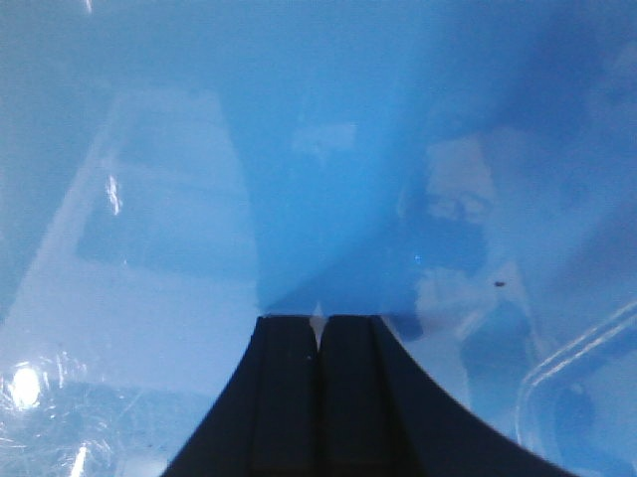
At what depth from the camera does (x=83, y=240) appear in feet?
0.333

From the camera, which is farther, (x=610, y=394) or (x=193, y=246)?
(x=610, y=394)

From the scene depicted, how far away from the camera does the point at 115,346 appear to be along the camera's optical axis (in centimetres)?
11.8

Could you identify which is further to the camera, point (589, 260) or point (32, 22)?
point (589, 260)

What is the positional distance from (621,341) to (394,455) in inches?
2.91

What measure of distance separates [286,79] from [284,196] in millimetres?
23

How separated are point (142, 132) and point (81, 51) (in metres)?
0.016

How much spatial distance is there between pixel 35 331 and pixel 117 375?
22 millimetres

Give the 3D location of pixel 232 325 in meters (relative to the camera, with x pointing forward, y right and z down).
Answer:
(0.116, -0.020, 0.024)

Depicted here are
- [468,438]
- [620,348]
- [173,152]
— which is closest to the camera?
[468,438]

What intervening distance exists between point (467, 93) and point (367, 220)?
3.0 centimetres

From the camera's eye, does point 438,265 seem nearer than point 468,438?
No

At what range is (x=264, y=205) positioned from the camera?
9.7 centimetres

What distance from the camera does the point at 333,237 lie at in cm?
10.2

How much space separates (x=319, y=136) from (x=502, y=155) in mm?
34

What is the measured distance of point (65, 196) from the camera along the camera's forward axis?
96 millimetres

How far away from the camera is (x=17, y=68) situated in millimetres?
82

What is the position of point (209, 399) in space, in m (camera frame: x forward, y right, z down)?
(0.128, -0.028, 0.046)

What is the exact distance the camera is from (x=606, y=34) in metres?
0.080

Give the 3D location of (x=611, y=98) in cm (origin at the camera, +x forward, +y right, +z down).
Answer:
(8.7, 5.1, -2.2)

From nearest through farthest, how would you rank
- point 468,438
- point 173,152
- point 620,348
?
point 468,438, point 173,152, point 620,348

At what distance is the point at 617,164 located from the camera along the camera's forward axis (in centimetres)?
9.3

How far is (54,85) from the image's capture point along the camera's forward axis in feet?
0.273
